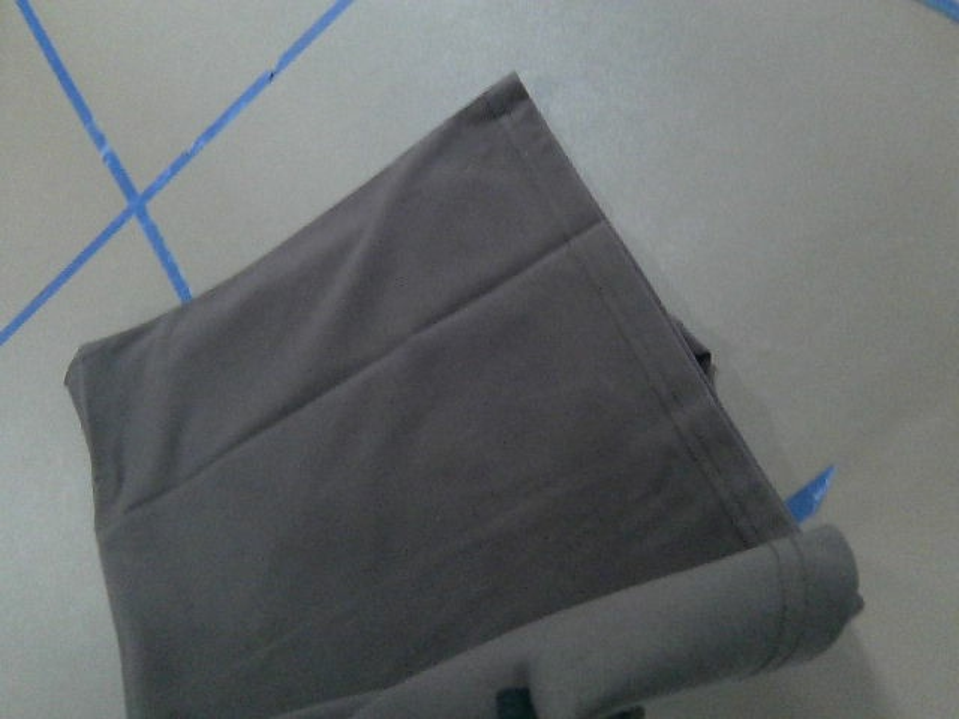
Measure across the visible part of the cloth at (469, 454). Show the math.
Real size ≈ 35.3 cm
Opposite edges: (124, 674), (674, 324)
Size in pixels = √((674 - 124)² + (674 - 324)²) = 652 px
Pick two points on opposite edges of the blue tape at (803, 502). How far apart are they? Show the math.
Real size ≈ 2.0 cm
Opposite edges: (792, 513), (831, 482)
Size in pixels = √((831 - 792)² + (513 - 482)²) = 50 px
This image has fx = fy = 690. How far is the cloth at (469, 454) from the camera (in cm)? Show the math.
Distance = focal length · real size / size in pixels = 690 · 35.3 / 652 = 37.4 cm
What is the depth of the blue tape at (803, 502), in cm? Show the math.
Distance = focal length · real size / size in pixels = 690 · 2.0 / 50 = 27.6 cm
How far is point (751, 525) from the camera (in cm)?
29.4
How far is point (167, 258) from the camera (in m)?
0.451
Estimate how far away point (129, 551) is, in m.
0.404
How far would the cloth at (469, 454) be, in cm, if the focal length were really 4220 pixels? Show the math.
Distance = focal length · real size / size in pixels = 4220 · 35.3 / 652 = 228.5 cm
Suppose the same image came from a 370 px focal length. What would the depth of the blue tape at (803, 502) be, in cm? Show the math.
Distance = focal length · real size / size in pixels = 370 · 2.0 / 50 = 14.8 cm
